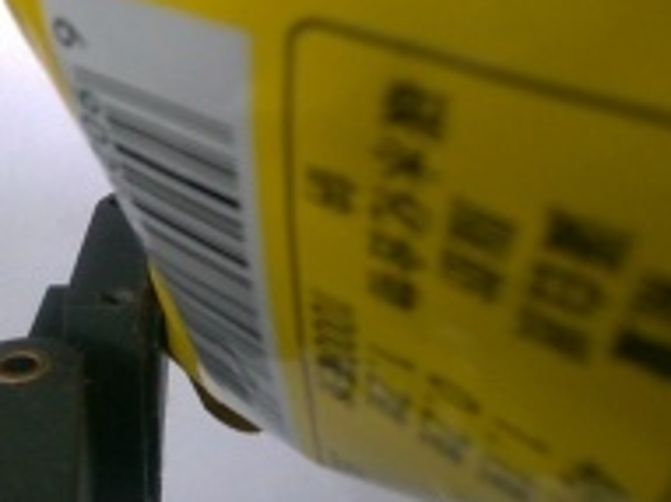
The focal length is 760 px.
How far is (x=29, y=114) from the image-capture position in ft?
0.790

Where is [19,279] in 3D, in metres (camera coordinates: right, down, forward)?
(-0.089, 0.008, 0.205)

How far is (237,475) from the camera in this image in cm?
17.3

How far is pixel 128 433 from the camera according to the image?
0.083m

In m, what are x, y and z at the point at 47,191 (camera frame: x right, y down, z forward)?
(-0.088, -0.018, 0.222)

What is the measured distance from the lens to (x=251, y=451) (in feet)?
0.578

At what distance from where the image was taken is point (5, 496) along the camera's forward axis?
0.192ft

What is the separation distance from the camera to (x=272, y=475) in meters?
0.173

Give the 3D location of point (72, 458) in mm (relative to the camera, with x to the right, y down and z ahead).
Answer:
(-22, 18, 63)

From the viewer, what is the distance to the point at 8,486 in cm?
6.0

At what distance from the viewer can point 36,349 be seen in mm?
75

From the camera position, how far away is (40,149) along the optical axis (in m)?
0.232
